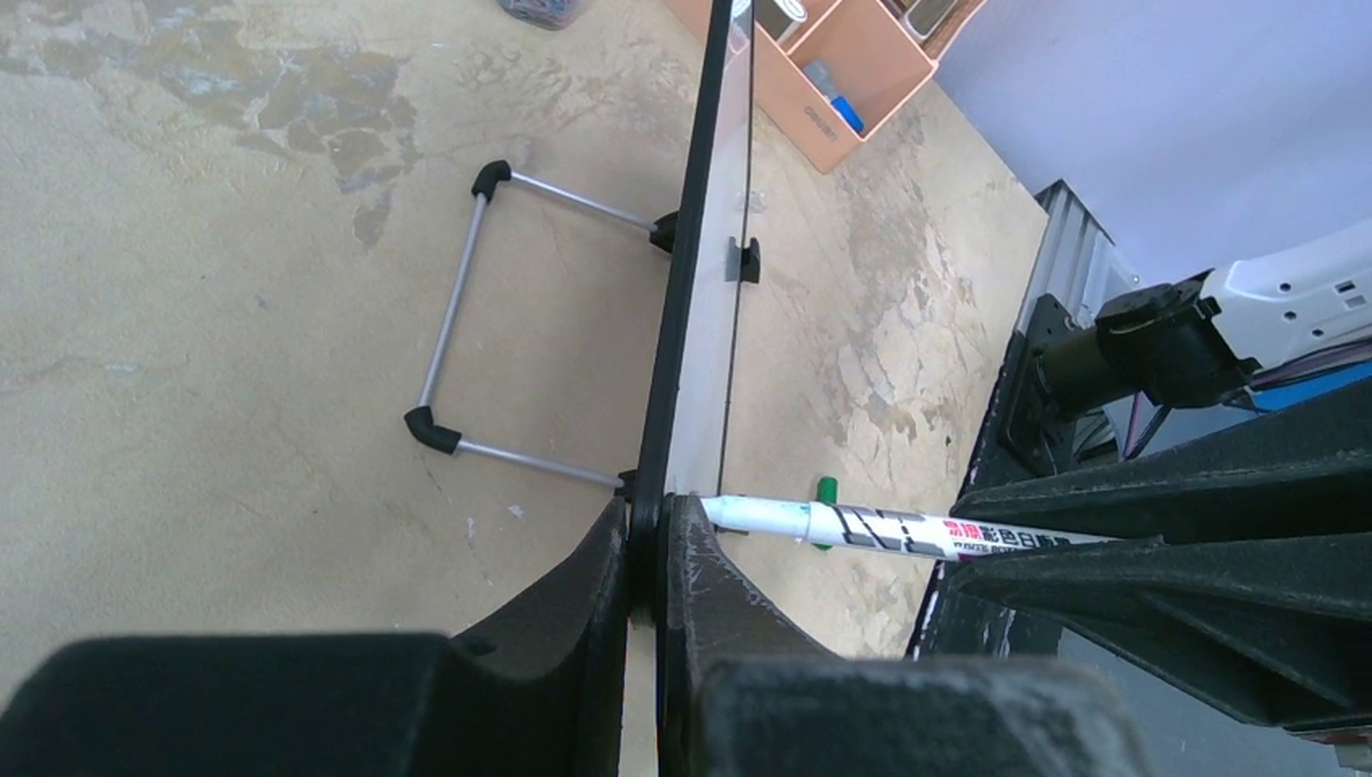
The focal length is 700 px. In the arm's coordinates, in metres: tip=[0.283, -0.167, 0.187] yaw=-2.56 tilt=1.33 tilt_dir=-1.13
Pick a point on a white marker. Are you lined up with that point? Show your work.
White marker: pixel (921, 534)
Spot straight below the gripper: (462, 620)
Error right in the picture ≈ 0.061 m
Error up in the picture ≈ 0.000 m
Picture right, in the arm's axes = (cos(yaw), sin(yaw)) = (cos(-2.56), sin(-2.56)) = (-0.836, -0.549)
Picture up, in the arm's axes = (-sin(yaw), cos(yaw)) = (0.549, -0.836)
Move = error right × picture right + error up × picture up = 0.061 × (-0.836, -0.549) + 0.000 × (0.549, -0.836) = (-0.051, -0.033) m
New position = tip + move = (0.283, -0.167) + (-0.051, -0.033) = (0.232, -0.200) m
Length of the move = √((-0.051)² + (-0.033)²) = 0.061 m
Lined up (within 0.02 m)? 0.061 ≥ 0.02, so no
